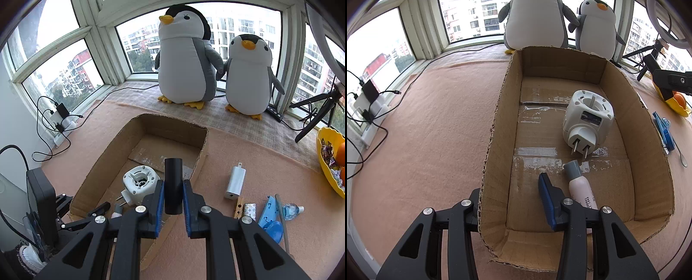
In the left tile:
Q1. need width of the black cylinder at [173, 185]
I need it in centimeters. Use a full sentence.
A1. The span of the black cylinder at [173, 185] from edge to edge is 1.6 centimeters.

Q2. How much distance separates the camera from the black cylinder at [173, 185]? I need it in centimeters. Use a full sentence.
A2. The estimated depth of the black cylinder at [173, 185] from the camera is 11.1 centimeters.

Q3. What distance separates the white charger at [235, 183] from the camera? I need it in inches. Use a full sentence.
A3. The camera sees the white charger at [235, 183] at a depth of 7.4 inches.

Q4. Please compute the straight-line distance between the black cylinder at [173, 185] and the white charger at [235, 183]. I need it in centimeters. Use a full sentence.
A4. A straight line from the black cylinder at [173, 185] to the white charger at [235, 183] would be 12.5 centimeters long.

